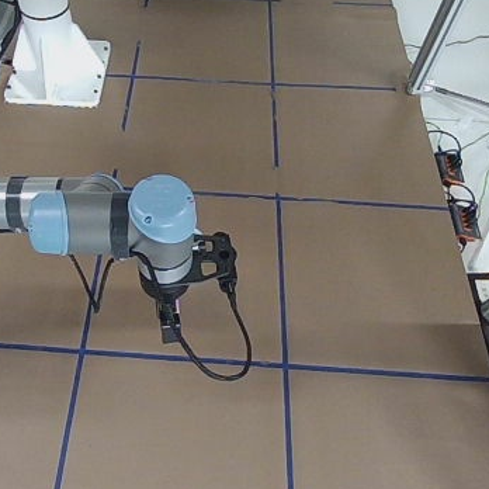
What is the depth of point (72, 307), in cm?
107.4
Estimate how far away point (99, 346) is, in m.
1.032
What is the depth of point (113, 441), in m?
0.929
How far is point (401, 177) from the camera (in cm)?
127.5
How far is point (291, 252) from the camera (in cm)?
115.3
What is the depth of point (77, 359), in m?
1.015
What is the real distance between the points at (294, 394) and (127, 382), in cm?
31.6
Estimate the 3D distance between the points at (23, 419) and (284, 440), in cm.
47.6
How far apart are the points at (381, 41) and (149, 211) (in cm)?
130.3
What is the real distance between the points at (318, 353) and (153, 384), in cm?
32.8
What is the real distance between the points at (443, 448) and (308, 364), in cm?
26.5
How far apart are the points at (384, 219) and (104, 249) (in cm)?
81.9
